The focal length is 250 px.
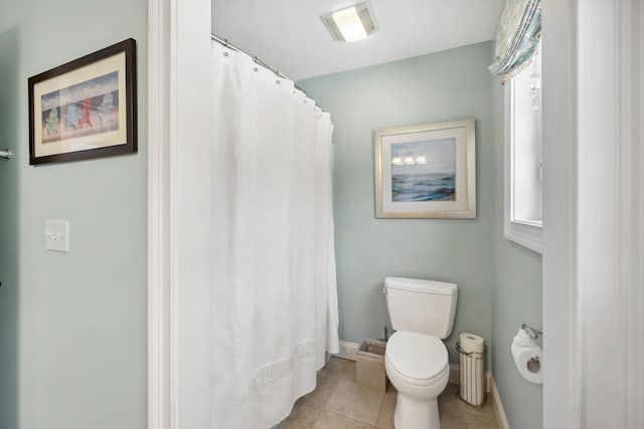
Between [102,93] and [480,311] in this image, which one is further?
[480,311]

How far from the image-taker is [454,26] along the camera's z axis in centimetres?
164

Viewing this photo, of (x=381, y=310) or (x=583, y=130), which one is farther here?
(x=381, y=310)

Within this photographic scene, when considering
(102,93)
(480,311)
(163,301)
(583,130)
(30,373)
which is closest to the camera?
(583,130)

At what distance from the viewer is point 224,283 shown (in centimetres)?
114

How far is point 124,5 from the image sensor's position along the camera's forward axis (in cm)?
74

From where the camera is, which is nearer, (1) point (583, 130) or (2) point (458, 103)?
(1) point (583, 130)

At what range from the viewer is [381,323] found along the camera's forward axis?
6.75 feet

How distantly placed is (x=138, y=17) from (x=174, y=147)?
411 millimetres

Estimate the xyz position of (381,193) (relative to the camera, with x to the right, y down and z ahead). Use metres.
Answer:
(0.48, -0.17, 2.05)

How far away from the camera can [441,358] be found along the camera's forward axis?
140cm

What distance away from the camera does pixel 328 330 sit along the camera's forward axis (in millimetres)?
1891

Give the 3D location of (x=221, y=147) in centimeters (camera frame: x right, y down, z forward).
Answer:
(-44, -30, 112)

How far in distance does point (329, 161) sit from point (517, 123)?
3.75 ft

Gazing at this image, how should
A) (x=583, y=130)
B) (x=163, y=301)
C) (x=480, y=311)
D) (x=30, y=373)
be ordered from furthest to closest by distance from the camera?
1. (x=480, y=311)
2. (x=30, y=373)
3. (x=163, y=301)
4. (x=583, y=130)

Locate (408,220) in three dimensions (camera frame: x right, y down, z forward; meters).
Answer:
(0.67, 0.05, 1.99)

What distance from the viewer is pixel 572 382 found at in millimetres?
408

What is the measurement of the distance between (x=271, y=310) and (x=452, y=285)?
1234 mm

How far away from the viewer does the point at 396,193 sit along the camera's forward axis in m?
2.01

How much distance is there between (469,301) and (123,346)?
6.47 feet

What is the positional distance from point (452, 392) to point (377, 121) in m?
2.06

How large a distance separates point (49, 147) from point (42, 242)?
1.13ft

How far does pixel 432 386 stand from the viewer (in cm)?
127
